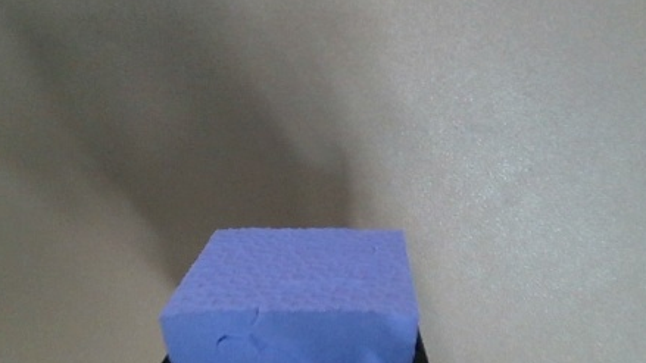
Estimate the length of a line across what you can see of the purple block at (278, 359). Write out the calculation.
Actual size ~ 5.3 cm
Edges: (171, 359), (411, 359)
Apparent size = 411 - 171 = 240 px
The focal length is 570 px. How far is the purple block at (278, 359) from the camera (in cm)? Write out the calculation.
Distance = focal length * actual size / apparent size = 570 * 5.3 / 240 = 12.6 cm
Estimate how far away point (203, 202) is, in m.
0.223
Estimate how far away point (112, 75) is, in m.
0.217
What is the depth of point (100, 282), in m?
0.228
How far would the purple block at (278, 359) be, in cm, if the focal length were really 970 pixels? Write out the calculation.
Distance = focal length * actual size / apparent size = 970 * 5.3 / 240 = 21.4 cm
